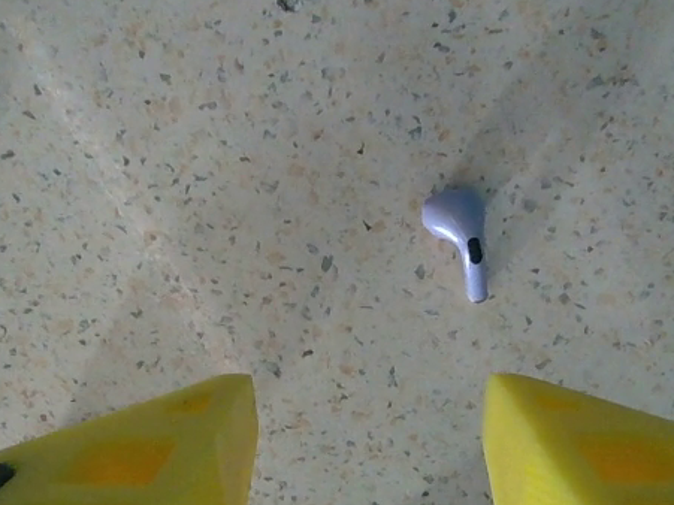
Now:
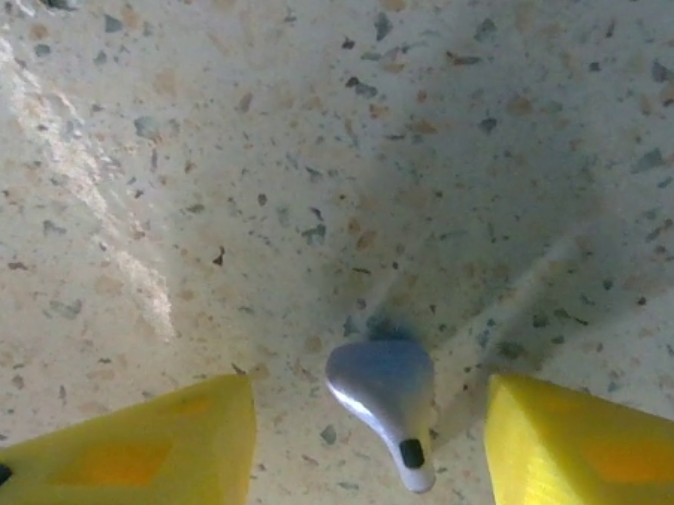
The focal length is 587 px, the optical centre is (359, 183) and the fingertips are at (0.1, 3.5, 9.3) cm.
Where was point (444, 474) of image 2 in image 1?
[493, 300]
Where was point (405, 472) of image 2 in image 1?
[471, 269]
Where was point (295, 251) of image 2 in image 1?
[404, 143]
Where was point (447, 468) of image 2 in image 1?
[495, 295]
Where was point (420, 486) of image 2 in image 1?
[480, 292]
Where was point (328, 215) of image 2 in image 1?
[423, 120]
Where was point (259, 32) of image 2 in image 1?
[390, 19]
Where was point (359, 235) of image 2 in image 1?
[440, 132]
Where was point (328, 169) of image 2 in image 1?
[423, 93]
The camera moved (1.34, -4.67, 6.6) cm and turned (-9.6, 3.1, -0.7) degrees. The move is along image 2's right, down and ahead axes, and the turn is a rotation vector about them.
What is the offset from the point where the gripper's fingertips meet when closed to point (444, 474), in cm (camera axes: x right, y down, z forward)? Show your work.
Match in image 1: (493, 300)
Lens distortion: small
With the camera's turn undone = (493, 300) rotated by (9.6, -3.1, 0.7) degrees = (457, 201)
Disparity in y = 201 - 474 = -273 px
Pixels from centre = 201 - 183 = 18 px
Depth = (focal length * move down - pixels from centre * move ahead) / disparity = (587 * (-4.67) - 18 * 6.6) / (-273) = (-2741.29 - 118.8) / (-273) = -2860.09 / (-273) = 10.5 cm
Right of the camera = (x - centre x) * depth / focal length = (444 - 359) * 10.5 / 587 = 1.5 cm
Down from the camera = (y - centre y) * depth / focal length = (474 - 183) * 10.5 / 587 = 5.2 cm
From the fingertips = (right, down, depth) - fingertips = (1.5, 5.2, 10.5) - (0.1, 3.5, 9.3) = (1.4, 1.7, 1.2) cm
Between the fingers? no
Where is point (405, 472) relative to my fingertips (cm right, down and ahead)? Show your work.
Match in image 1: (471, 269)
Lens distortion: small
With the camera's turn undone = (471, 269) rotated by (9.6, -3.1, 0.7) degrees = (437, 171)
Disparity in y = 171 - 472 = -301 px
Pixels from centre = 171 - 183 = -12 px
Depth = (focal length * move down - pixels from centre * move ahead) / disparity = (587 * (-4.67) - (-12) * 6.6) / (-301) = (-2741.29 - (-79.2)) / (-301) = -2662.09 / (-301) = 8.8 cm
Right of the camera = (x - centre x) * depth / focal length = (405 - 359) * 8.8 / 587 = 0.7 cm
Down from the camera = (y - centre y) * depth / focal length = (472 - 183) * 8.8 / 587 = 4.3 cm
From the fingertips = (right, down, depth) - fingertips = (0.7, 4.3, 8.8) - (0.1, 3.5, 9.3) = (0.6, 0.8, -0.5) cm
Between the fingers? yes
